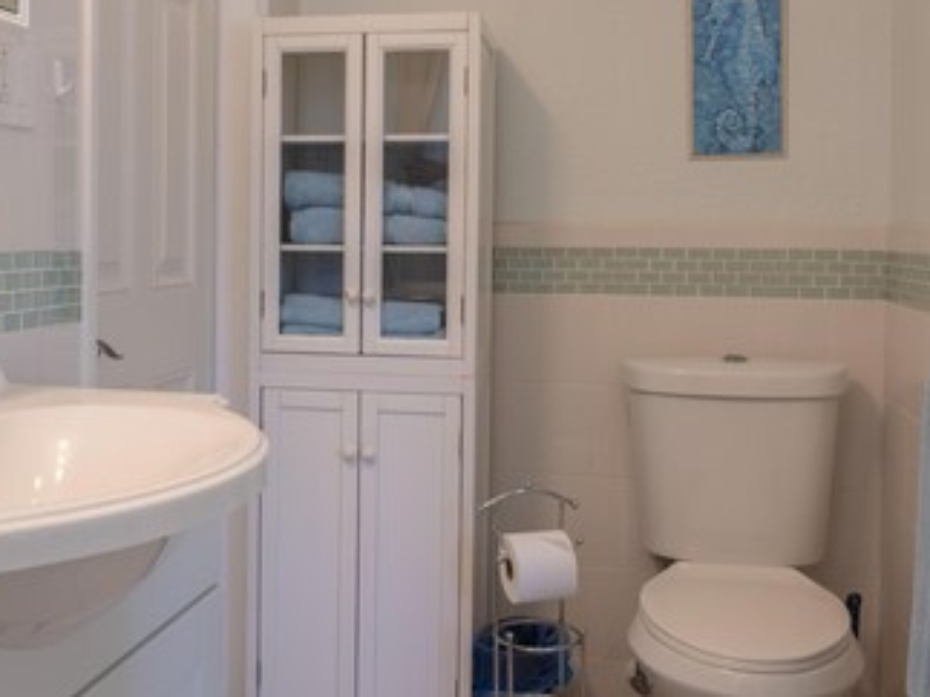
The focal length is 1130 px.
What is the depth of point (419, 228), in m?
2.357
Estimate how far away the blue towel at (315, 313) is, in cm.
240.1
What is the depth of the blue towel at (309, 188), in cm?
239.8
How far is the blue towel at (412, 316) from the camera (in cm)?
235.7
